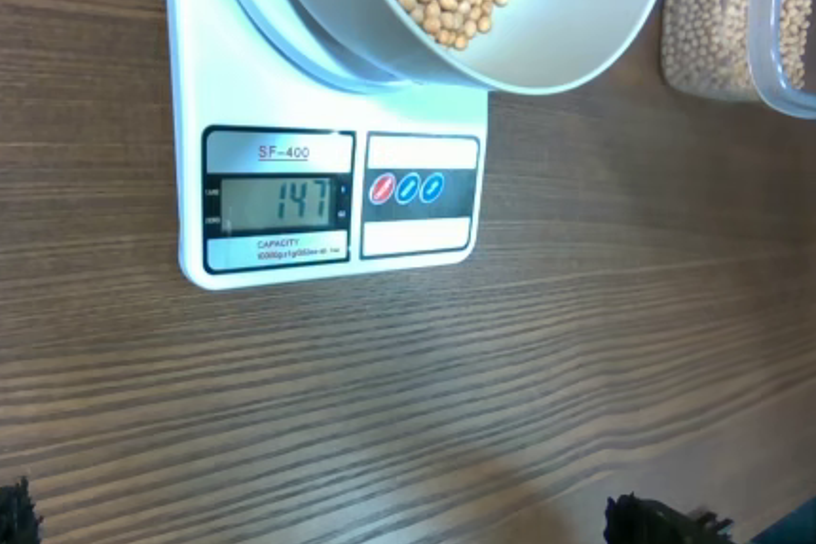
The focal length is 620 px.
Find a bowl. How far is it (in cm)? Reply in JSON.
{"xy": [570, 21], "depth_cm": 23.5}
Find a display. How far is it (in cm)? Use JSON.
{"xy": [266, 201], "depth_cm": 24.1}
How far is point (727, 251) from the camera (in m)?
0.488
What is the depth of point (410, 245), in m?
0.288
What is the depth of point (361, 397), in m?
0.304
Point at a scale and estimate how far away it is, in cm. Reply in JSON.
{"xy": [329, 150], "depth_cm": 25.1}
